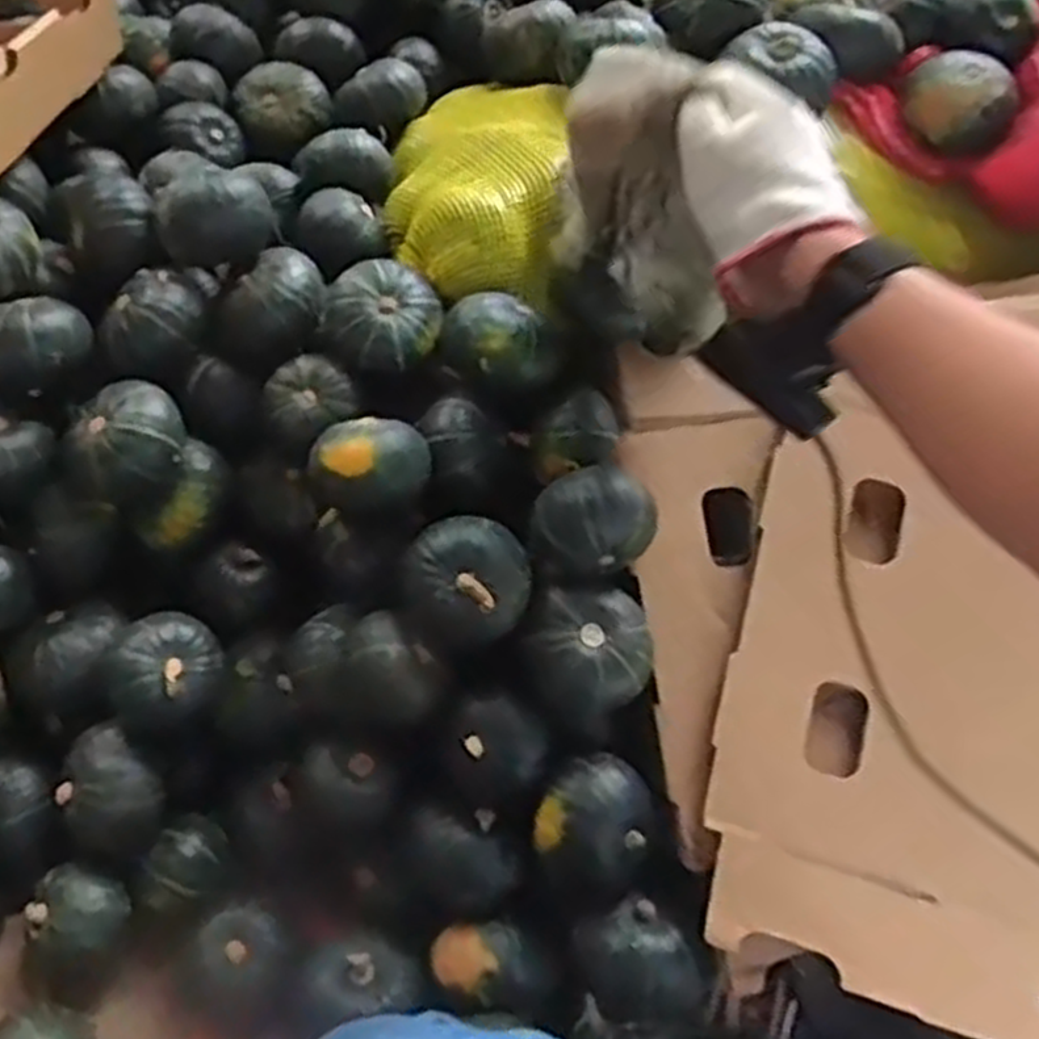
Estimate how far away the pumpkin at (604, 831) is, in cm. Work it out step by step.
Endpoints: (595, 753), (595, 908)
True span ≈ 9.7 cm
Span in the image = 908 - 753 = 155 px
Focal length ≈ 1030 px
Depth = focal length * true span / span in the image = 1030 * 9.7 / 155 = 64.5 cm
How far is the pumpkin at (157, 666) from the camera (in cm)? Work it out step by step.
Endpoints: (164, 611), (164, 736)
True span ≈ 8.4 cm
Span in the image = 736 - 611 = 125 px
Depth = focal length * true span / span in the image = 1030 * 8.4 / 125 = 69.2 cm
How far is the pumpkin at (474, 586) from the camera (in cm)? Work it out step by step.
Endpoints: (465, 516), (465, 657)
True span ≈ 9.0 cm
Span in the image = 657 - 516 = 141 px
Depth = focal length * true span / span in the image = 1030 * 9.0 / 141 = 65.7 cm
